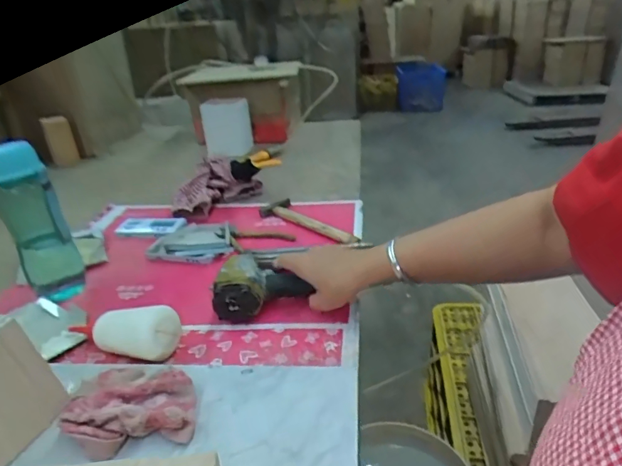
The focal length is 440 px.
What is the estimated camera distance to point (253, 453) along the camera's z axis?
41.3cm

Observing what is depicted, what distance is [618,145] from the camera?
0.28 metres

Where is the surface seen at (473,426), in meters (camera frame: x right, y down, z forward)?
(0.321, 0.383, 0.867)

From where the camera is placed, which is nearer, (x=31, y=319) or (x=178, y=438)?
(x=178, y=438)

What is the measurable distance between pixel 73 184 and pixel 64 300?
633 millimetres

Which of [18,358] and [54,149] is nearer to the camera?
[18,358]

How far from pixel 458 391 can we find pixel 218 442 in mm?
677

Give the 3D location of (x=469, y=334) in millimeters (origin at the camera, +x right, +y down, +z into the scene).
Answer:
(395, 254, 1091)

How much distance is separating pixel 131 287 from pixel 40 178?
0.20 m

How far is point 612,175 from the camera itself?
0.915 feet

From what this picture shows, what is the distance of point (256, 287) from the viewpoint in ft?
1.92

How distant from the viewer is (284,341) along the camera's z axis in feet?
1.84

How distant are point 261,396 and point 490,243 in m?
0.28

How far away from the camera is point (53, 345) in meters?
0.59

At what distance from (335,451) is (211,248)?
462 mm

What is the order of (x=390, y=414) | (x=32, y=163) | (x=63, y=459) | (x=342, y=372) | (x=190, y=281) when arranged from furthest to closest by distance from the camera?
1. (x=390, y=414)
2. (x=190, y=281)
3. (x=32, y=163)
4. (x=342, y=372)
5. (x=63, y=459)

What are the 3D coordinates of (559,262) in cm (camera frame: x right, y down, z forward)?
(22.1, 2.7, 38.7)

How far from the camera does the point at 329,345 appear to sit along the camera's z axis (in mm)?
546

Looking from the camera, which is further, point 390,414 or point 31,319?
point 390,414

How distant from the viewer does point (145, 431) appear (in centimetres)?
42.6

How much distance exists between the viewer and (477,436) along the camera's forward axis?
2.770 ft

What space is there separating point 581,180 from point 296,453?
337 mm

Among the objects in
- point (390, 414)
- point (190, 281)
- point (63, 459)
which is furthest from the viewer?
point (390, 414)
